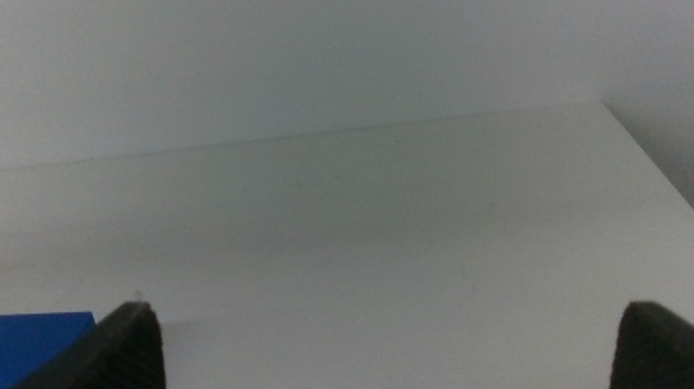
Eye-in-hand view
Operator: What is the fingertip distance to the blue cube? (Unit: centimetres)
Robot: 28.5 cm.
